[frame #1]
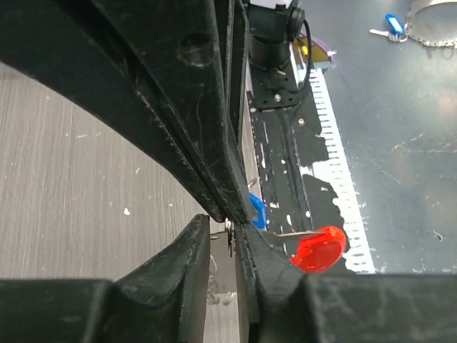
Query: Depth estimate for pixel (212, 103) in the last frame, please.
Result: It's 0.090 meters away.
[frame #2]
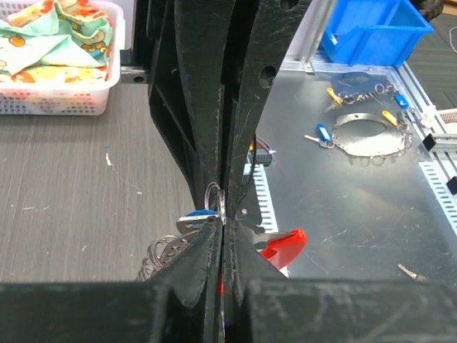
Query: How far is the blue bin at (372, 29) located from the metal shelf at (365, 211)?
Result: 0.446 meters or so.
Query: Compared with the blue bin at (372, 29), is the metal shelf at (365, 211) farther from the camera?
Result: nope
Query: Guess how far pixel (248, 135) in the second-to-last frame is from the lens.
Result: The depth is 0.545 meters.
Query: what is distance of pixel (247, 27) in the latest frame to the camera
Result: It's roughly 0.143 meters from the lens.
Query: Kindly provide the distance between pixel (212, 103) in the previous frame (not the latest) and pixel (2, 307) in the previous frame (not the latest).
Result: My estimate is 0.067 meters.
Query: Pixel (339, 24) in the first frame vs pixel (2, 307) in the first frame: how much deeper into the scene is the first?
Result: That's about 0.605 meters.
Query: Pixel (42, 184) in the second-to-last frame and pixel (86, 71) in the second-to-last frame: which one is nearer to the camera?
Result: Pixel (86, 71) in the second-to-last frame sits closer.
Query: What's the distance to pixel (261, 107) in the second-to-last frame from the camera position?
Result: I'd estimate 0.558 meters.
